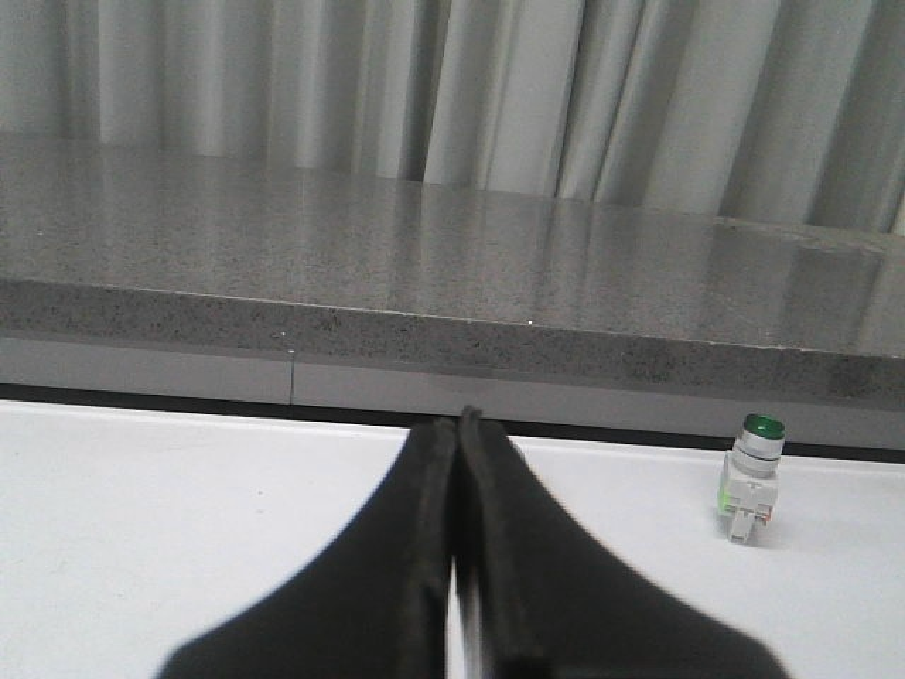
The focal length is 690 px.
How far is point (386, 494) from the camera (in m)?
0.096
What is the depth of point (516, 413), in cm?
56.1
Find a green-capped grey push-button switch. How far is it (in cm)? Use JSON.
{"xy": [751, 477], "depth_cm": 44.3}
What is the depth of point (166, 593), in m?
0.357
